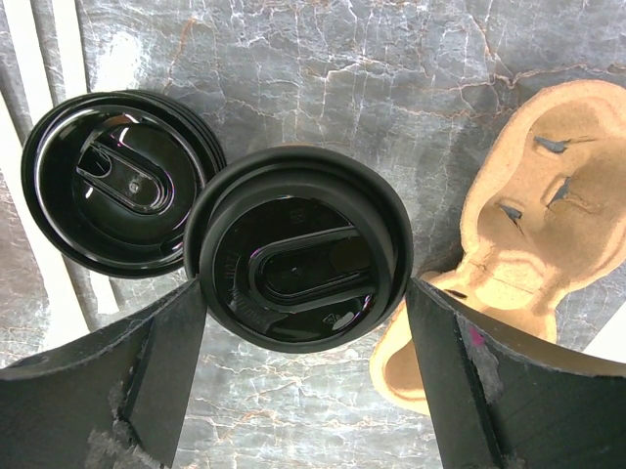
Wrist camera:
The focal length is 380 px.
**Tell me how much farther the gripper must advance to line up with the tan pulp cup carrier.**
3.5 inches

**Could you work out how far sideways the hand needs to shift to line up with the black lid at <298, 239>?**
Left 0.1 inches

**For this image, determine the depth of the black lid at <298, 239>.**
5.3 inches

**right shift needed to reach the tan pulp cup carrier? (Y/N)**
Y

